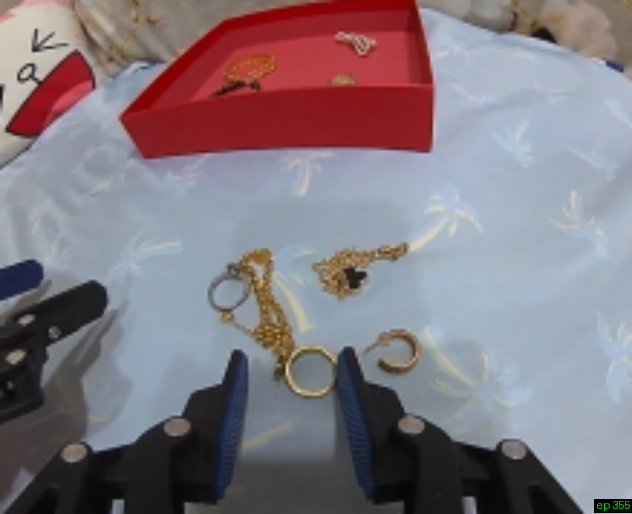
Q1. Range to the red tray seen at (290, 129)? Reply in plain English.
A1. It's about 225 millimeters away.

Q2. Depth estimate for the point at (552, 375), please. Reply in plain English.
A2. It's 110 millimeters away.

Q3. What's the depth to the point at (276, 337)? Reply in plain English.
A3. Depth: 140 millimeters.

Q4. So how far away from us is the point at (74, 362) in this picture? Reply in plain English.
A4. It's 140 millimeters away.

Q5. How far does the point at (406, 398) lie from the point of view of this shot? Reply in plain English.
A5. 116 millimeters.

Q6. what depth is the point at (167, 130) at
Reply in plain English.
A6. 242 millimeters or so.

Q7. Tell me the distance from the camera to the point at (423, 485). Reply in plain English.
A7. That's 56 millimeters.

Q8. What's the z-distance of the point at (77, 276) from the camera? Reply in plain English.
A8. Somewhere near 183 millimeters.

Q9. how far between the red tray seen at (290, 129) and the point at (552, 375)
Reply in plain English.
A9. Just about 209 millimeters.

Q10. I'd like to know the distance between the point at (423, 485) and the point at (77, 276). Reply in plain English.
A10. 217 millimeters or so.

